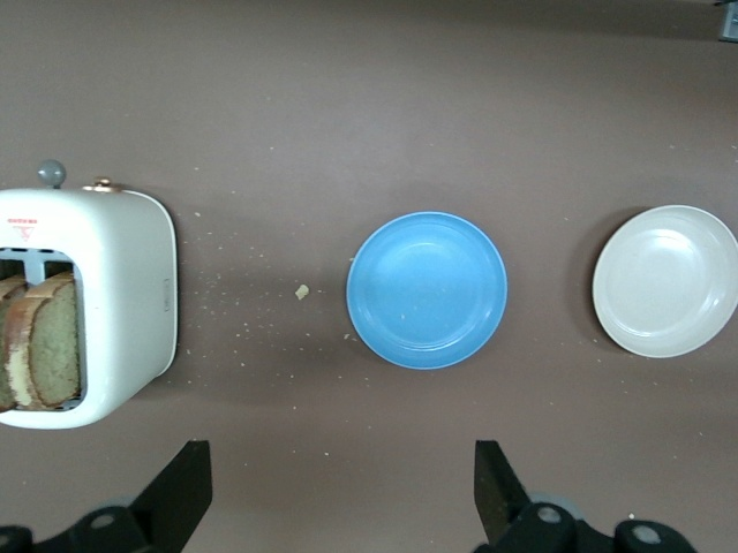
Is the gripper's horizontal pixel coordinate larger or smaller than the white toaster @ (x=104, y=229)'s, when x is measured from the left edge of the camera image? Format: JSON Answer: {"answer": "larger"}
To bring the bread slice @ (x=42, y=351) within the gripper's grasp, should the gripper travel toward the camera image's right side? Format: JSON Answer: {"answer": "no"}
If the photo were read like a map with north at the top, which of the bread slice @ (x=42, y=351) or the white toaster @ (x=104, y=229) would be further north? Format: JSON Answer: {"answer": "the white toaster"}
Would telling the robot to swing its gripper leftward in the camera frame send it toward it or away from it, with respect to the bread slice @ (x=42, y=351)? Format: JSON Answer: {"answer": "toward it"}
